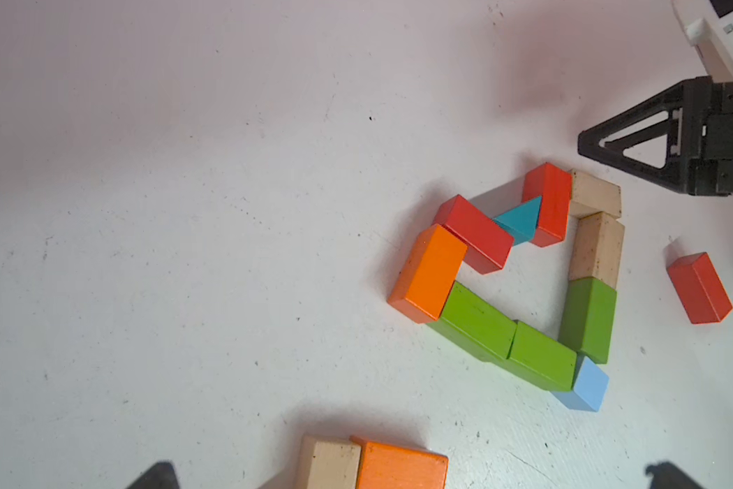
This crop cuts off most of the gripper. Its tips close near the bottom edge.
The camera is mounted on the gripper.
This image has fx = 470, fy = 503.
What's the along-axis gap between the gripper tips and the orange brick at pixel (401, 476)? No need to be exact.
13 cm

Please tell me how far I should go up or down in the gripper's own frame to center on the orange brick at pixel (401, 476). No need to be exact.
down 17 cm

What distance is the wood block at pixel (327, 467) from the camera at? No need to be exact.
27 cm

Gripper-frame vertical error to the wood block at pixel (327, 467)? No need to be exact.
down 15 cm

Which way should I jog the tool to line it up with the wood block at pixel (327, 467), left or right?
left

